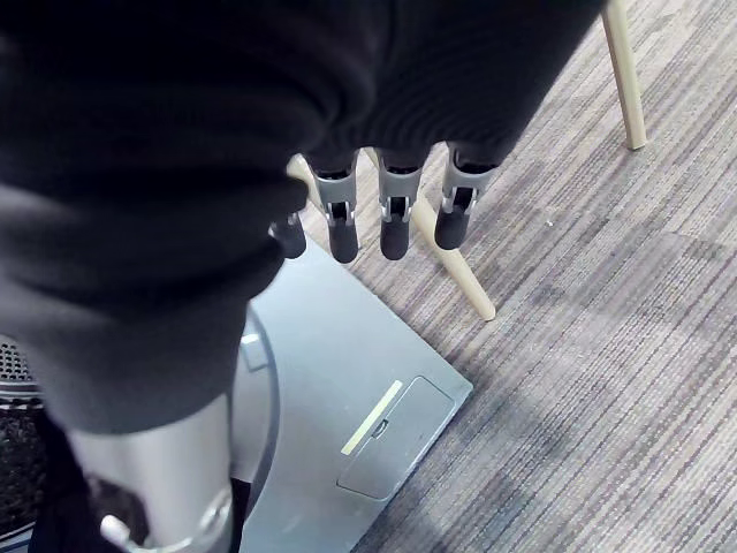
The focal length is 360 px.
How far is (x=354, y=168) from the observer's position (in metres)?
0.13

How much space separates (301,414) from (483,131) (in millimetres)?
286

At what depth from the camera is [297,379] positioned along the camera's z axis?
30.5cm

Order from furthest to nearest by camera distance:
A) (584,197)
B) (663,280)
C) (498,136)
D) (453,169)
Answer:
(584,197) → (663,280) → (453,169) → (498,136)

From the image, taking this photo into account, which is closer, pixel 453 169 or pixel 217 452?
pixel 217 452

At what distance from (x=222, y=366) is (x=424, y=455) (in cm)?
45.9

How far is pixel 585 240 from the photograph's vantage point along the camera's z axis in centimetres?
51.4

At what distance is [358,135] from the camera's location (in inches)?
3.12

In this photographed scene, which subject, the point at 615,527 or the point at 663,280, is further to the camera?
the point at 663,280

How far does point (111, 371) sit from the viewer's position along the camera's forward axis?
0.209 ft

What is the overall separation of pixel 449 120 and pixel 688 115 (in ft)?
2.29

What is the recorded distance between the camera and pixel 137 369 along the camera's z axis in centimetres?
6.5

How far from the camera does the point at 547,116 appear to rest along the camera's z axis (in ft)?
2.38

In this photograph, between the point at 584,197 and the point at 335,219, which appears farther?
the point at 584,197

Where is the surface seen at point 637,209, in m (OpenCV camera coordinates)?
(0.388, -0.116, 0.495)

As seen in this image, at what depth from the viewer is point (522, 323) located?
498 mm

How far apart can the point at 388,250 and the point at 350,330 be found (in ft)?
0.47

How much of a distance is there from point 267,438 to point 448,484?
247 millimetres

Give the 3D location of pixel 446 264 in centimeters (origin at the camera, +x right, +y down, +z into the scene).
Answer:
(12.0, -3.8, 45.9)

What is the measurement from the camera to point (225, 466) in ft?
0.31

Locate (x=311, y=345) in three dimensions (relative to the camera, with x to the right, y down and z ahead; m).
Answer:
(-0.033, 0.042, 0.301)

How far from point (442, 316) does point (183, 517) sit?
0.54 metres

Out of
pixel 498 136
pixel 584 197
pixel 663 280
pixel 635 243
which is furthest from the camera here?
pixel 584 197
